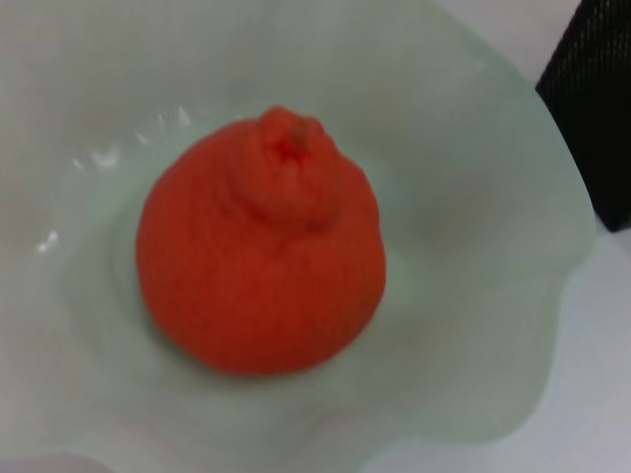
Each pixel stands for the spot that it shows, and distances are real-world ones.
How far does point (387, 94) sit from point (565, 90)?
0.073 meters

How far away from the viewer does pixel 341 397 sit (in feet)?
0.791

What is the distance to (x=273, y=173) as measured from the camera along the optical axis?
8.03 inches

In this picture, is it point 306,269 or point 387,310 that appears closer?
point 306,269

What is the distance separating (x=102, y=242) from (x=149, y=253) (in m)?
0.040

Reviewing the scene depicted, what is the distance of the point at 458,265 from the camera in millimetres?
261

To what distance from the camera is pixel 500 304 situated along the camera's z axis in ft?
0.781

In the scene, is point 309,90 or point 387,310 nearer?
point 387,310

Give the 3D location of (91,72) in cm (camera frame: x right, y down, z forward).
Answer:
(-8.5, -6.2, 26.9)

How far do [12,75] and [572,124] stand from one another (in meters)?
0.218

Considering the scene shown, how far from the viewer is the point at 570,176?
0.244m

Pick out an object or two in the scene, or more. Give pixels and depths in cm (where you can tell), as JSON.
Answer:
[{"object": "pale green fruit plate", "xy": [478, 350], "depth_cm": 23.2}, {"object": "black mesh pen holder", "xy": [621, 93]}, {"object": "orange", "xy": [263, 256], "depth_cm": 21.3}]

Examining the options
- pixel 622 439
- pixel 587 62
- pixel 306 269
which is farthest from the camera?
pixel 587 62

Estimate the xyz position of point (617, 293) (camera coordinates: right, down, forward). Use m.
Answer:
(0.117, 0.022, 0.284)

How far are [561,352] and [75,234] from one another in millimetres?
184

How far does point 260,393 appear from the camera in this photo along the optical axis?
0.781ft

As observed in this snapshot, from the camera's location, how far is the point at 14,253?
0.244 m

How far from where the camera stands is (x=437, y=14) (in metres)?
0.280
